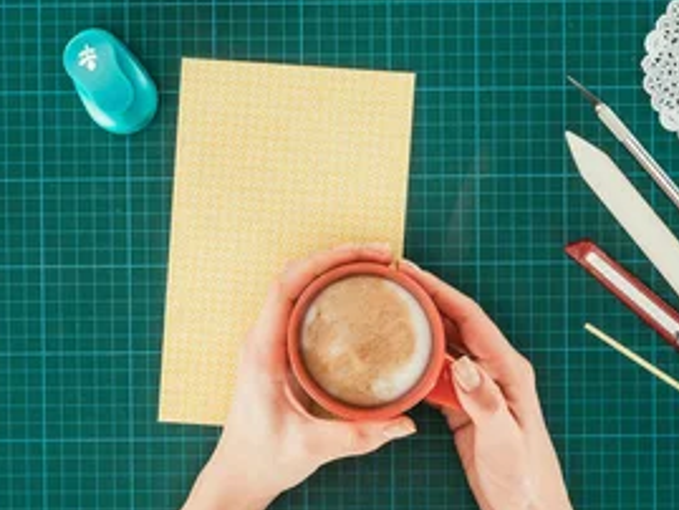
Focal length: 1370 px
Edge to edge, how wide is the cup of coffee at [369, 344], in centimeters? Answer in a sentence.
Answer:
The real width of the cup of coffee at [369, 344] is roughly 7.8 centimeters.
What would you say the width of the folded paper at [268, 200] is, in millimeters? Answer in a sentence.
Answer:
From the image, the width of the folded paper at [268, 200] is estimated at 141 millimeters.
